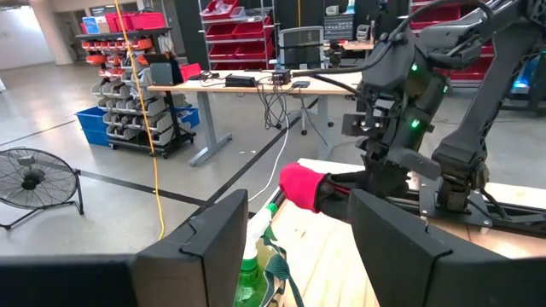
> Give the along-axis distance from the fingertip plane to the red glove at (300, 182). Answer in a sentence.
The forward distance from the fingertips along the approach axis to the red glove at (300, 182) is 28.4 cm.
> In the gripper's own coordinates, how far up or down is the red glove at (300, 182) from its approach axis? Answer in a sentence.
The TCP, moving up or down in the end effector's frame to center on the red glove at (300, 182), needs to go 12.5 cm down.
